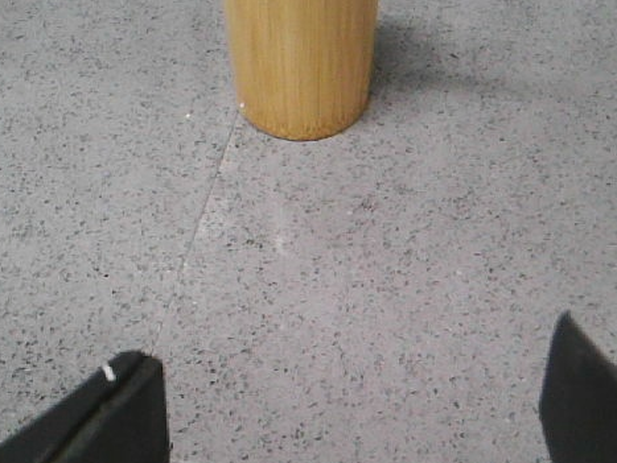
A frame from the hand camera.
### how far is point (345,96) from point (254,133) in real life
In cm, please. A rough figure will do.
6

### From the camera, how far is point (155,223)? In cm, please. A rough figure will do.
34

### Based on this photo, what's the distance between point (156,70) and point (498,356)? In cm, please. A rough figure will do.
26

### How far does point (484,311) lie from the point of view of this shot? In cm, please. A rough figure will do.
30

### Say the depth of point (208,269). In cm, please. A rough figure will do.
32

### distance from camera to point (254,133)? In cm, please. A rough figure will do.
37

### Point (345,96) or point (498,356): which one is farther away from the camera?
point (345,96)

